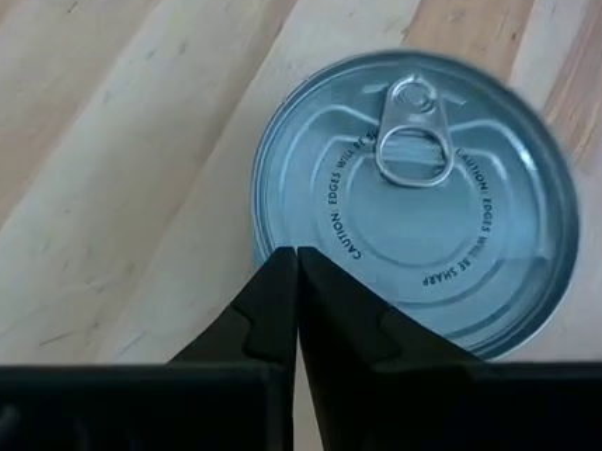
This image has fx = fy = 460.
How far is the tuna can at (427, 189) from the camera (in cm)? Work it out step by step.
Physical size: about 8.2 cm
Edge pixels: (271, 121), (575, 255)
Size in pixels = sqrt((575 - 271)^2 + (255 - 121)^2) = 332 px
Distance from the camera = focal length * physical size / size in pixels = 460 * 8.2 / 332 = 11.4 cm
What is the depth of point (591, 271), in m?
0.144
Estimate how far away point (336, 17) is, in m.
0.164
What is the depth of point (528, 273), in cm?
11.1
